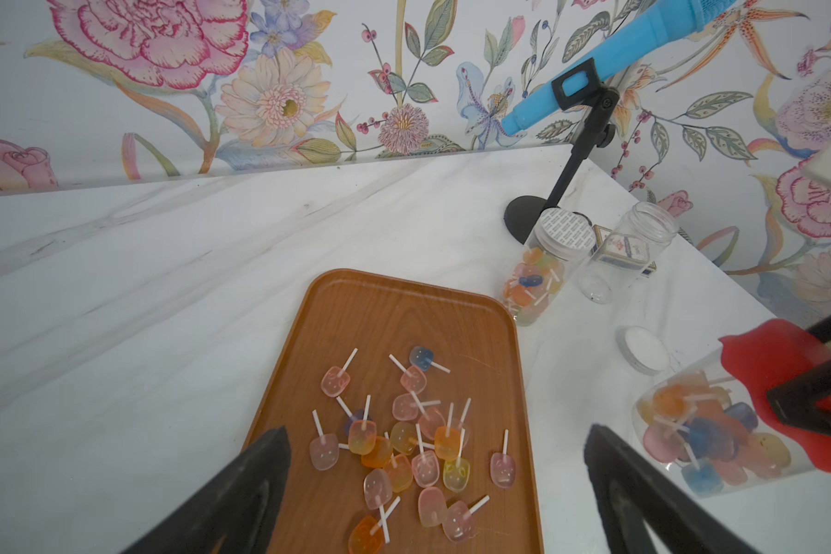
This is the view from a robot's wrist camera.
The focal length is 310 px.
between the black stand seen at <598, 97> and the brown tray seen at <380, 314>, the one farther from the fingertips is the black stand.
If the robot picked up the jar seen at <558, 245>, it would carry it to the brown tray seen at <380, 314> by moving it to the left in the frame.
In image terms, the vertical direction the black stand seen at <598, 97> must move to reach the jar is down.
